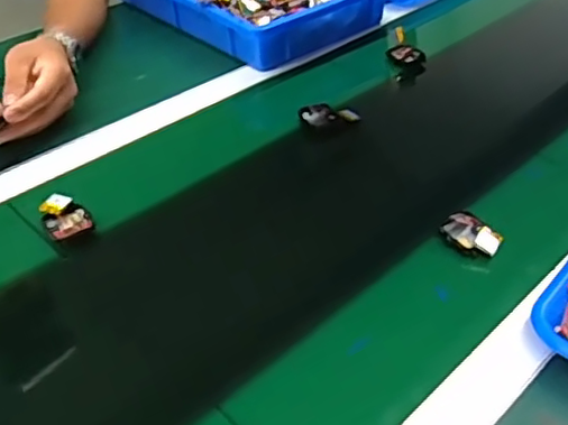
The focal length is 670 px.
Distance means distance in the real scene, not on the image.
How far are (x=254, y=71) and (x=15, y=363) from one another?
55.6 cm

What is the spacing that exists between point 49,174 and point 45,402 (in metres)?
0.468

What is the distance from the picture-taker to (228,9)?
2.662 feet

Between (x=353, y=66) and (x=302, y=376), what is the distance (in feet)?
1.808

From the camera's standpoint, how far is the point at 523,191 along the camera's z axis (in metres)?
0.598

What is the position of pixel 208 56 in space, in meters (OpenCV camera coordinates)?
(-0.094, -0.194, 0.825)

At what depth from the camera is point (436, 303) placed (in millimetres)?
530

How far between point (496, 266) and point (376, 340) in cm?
13.0

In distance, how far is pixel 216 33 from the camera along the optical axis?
82.2 cm

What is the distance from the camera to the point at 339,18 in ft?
2.698

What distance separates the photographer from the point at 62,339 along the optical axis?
101.5 centimetres

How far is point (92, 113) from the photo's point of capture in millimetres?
797

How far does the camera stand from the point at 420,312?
0.520 meters

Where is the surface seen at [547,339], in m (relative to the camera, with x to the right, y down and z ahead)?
(0.178, 0.085, 0.451)

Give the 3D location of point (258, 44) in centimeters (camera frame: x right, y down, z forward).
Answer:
(-2.9, -19.6, 76.8)

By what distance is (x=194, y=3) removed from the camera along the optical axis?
0.818 meters
